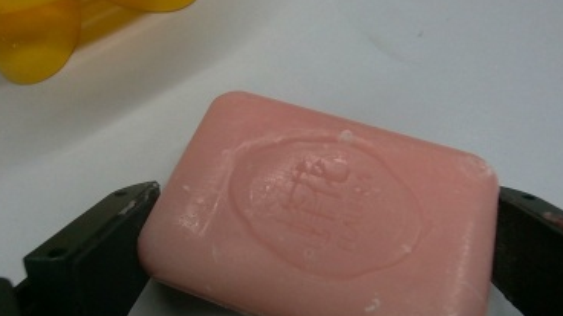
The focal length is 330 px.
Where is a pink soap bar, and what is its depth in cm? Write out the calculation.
Location: (326, 223)
Opposite edges: (167, 185), (488, 275)
Apparent span = sqrt((488 - 167)^2 + (275 - 185)^2) = 333 px
True span ≈ 6.9 cm
Depth = focal length * true span / apparent span = 330 * 6.9 / 333 = 6.8 cm
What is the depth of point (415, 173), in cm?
7.6
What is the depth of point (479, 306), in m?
0.064
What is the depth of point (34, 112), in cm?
12.0
